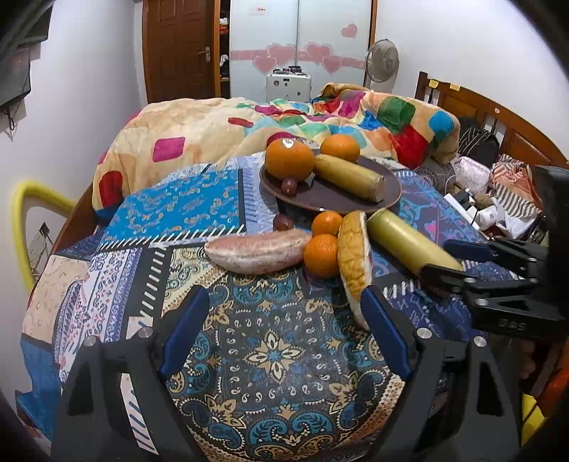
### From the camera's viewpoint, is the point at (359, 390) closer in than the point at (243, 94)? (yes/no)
yes

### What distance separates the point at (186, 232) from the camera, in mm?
223 millimeters

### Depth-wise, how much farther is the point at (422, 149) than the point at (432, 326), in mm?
420 millimeters

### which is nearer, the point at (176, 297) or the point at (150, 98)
the point at (176, 297)

